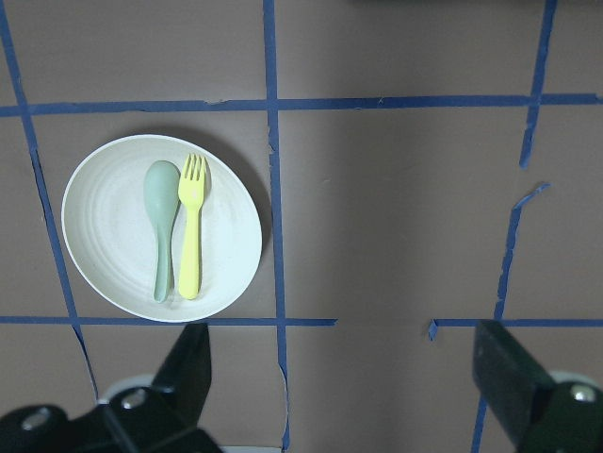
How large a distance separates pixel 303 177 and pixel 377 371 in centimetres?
24.7

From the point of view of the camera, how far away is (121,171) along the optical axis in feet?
1.441

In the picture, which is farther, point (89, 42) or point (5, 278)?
point (5, 278)

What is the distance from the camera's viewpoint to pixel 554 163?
41.8 cm

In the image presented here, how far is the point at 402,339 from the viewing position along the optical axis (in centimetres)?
49.8

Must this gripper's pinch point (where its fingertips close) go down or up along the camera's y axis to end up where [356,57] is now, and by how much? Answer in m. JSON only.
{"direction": "up", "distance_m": 0.188}

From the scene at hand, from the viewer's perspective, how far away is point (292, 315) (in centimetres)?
49.3

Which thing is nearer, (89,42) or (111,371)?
(89,42)

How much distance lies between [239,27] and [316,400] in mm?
420

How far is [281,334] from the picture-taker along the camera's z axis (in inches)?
19.80

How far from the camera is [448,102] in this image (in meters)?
0.402

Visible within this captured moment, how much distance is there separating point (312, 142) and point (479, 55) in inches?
6.52

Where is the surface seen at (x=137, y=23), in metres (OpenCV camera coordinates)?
(-0.152, -0.178, 0.388)

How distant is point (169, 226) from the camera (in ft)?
1.467

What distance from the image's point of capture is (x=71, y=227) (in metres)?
0.438

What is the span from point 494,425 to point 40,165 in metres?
0.592

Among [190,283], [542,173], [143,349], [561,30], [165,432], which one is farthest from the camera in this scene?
[143,349]

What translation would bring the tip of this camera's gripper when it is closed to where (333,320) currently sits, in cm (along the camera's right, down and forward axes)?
(1.5, 6.8, 33.4)

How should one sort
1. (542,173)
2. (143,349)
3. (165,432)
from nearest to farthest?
(165,432) → (542,173) → (143,349)

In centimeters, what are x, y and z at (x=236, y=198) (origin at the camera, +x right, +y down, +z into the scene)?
(-7.2, -2.6, 44.0)

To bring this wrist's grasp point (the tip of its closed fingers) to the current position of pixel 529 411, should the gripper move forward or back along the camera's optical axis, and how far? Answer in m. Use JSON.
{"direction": "back", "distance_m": 0.052}

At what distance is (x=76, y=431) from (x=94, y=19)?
1.298ft

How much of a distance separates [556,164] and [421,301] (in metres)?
0.190

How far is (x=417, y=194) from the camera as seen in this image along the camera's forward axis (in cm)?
43.5

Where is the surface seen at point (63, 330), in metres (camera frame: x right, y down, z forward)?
(-0.288, 0.124, 0.514)

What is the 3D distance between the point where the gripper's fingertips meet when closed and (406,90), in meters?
0.299

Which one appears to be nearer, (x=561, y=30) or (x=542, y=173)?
(x=561, y=30)
